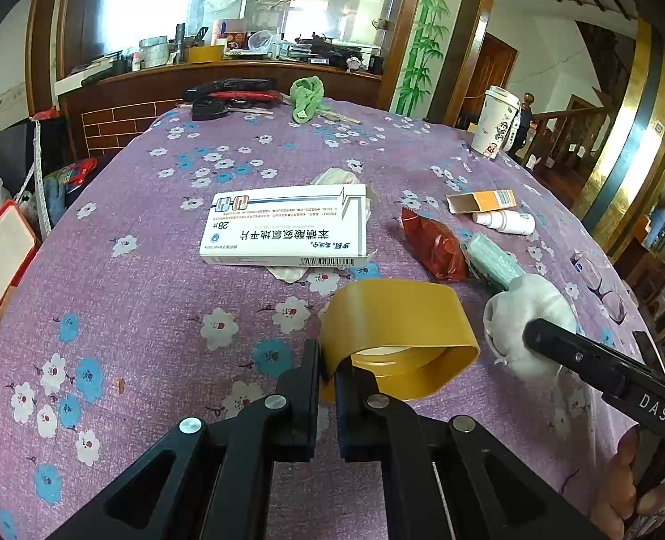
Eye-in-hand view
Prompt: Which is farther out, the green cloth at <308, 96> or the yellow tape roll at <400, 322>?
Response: green cloth

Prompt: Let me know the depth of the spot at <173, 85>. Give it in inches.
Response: 22.8

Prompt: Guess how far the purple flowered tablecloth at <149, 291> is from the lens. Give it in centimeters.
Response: 15.2

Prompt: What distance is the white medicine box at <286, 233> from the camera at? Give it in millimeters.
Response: 170

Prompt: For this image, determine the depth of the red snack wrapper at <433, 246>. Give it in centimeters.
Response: 20.2

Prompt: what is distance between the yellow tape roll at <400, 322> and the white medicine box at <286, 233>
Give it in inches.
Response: 4.0

